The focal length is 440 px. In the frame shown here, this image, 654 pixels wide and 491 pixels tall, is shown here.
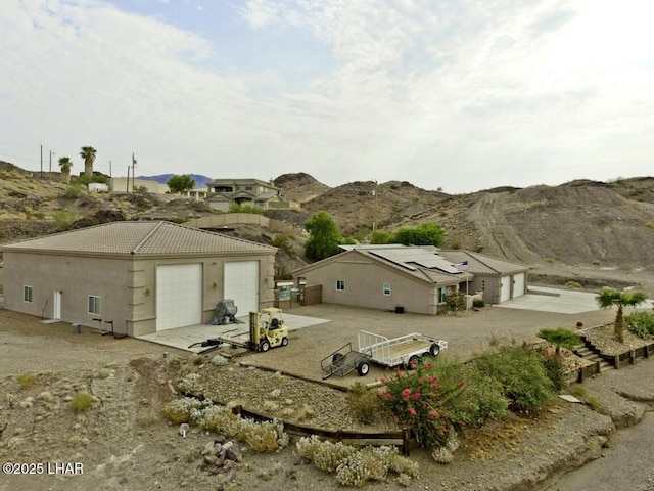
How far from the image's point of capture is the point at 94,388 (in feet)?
47.7

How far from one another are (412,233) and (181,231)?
30.5m

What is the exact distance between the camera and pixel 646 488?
1233cm

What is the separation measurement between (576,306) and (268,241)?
112 feet

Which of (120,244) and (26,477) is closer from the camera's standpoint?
(26,477)

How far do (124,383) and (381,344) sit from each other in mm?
9389

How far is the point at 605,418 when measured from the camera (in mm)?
15883

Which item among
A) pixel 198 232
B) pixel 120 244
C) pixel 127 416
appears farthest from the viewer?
pixel 198 232

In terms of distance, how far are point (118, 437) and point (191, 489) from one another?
3425 mm

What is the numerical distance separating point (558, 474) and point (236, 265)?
1771 cm

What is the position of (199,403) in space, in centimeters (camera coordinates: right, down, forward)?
(-407, 505, 1420)

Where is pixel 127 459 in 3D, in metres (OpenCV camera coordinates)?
(-5.37, 5.75, 11.94)

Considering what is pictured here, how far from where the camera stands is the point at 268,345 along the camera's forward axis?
1875 cm

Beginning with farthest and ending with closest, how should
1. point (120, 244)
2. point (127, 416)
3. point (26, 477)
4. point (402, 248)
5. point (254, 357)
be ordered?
point (402, 248) → point (120, 244) → point (254, 357) → point (127, 416) → point (26, 477)

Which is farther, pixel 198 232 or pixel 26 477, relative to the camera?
pixel 198 232

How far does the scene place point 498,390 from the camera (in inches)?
597

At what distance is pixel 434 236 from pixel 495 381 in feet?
118

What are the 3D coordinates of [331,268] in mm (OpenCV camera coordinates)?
(345, 1726, 33344)

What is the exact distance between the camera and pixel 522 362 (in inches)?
657

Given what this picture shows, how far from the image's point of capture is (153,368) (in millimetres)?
16188

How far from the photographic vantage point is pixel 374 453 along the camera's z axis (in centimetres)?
1170

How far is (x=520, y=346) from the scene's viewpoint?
63.7 feet

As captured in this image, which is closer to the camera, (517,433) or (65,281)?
(517,433)
